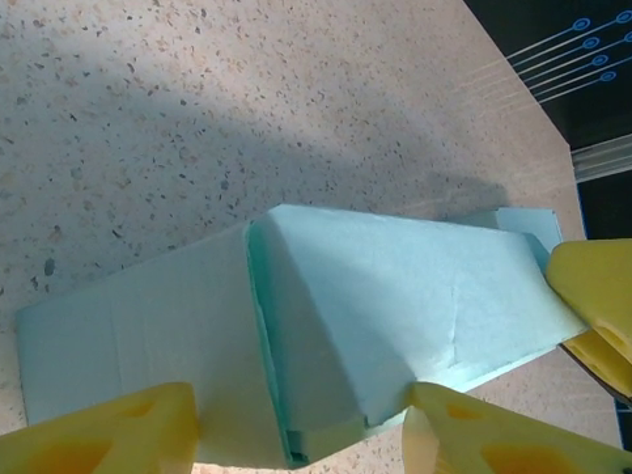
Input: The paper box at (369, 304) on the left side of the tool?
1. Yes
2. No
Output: 2. No
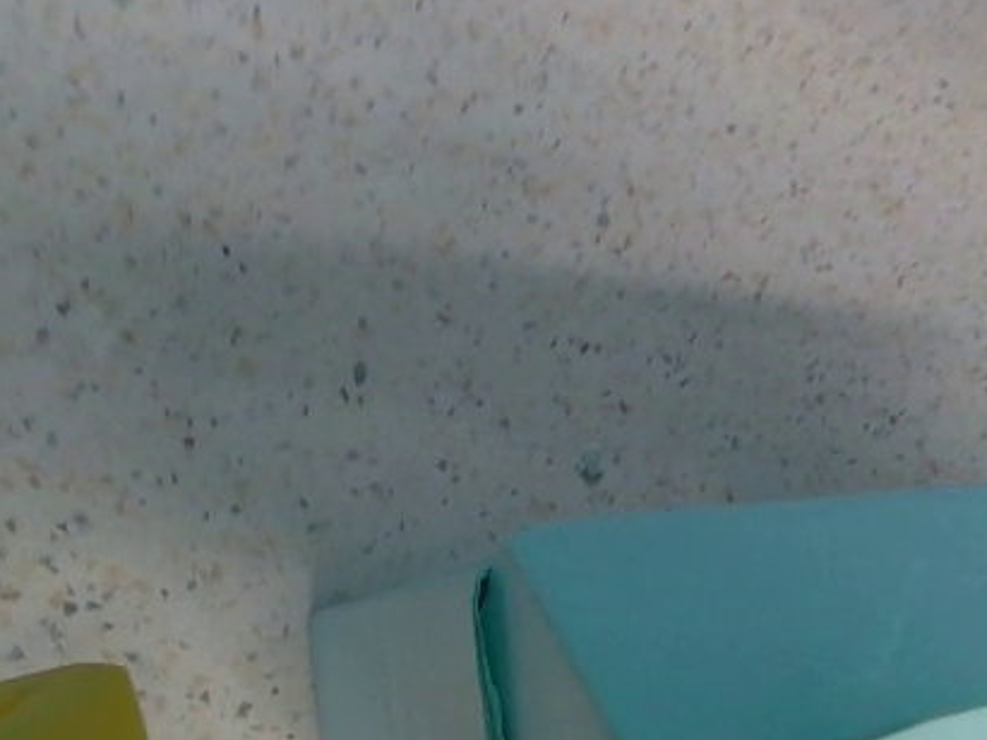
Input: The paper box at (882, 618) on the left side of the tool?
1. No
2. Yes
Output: 1. No
